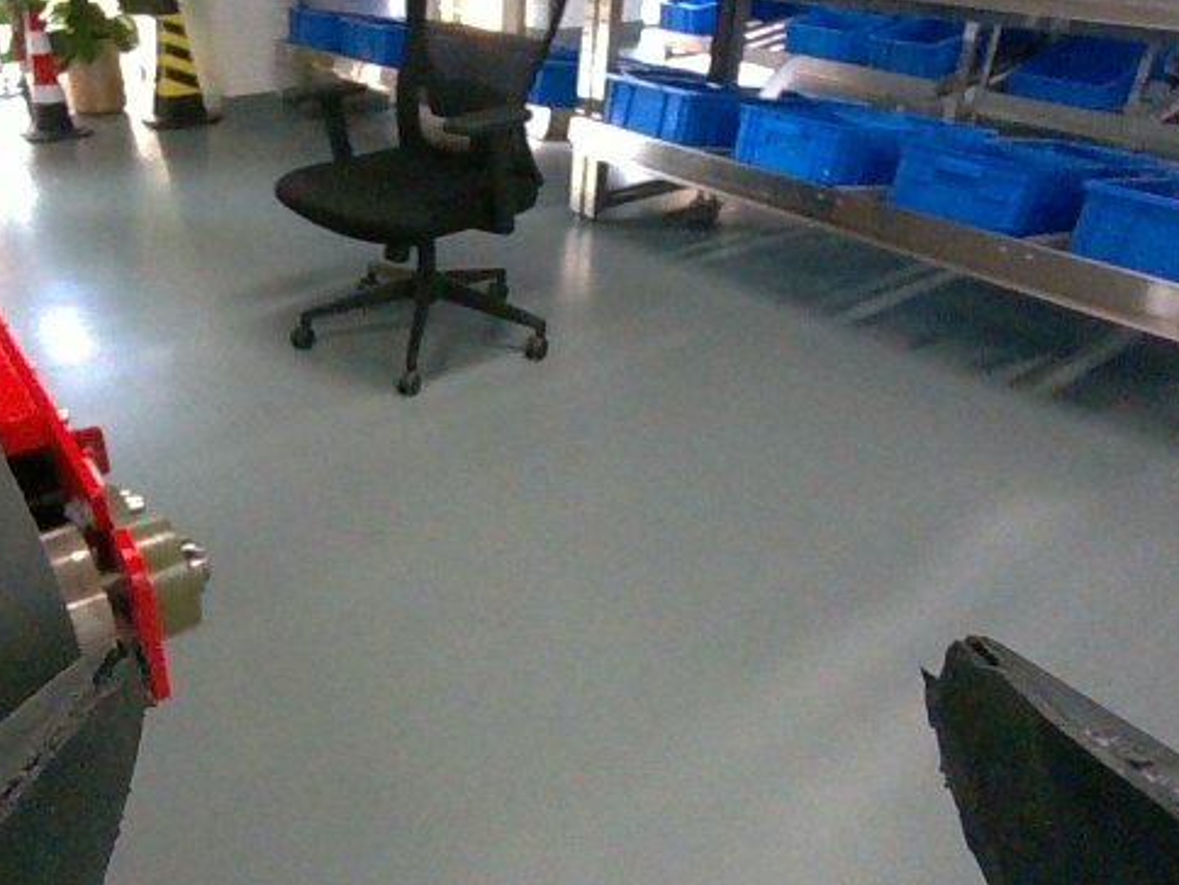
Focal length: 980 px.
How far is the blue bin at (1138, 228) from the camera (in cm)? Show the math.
True size ≈ 17.6 cm
Opposite edges: (1138, 181), (1138, 269)
Size in pixels = 269 - 181 = 88 px
Distance from the camera = focal length × true size / size in pixels = 980 × 17.6 / 88 = 196.0 cm
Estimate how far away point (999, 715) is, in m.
0.090
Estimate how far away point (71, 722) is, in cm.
8.5
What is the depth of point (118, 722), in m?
0.094
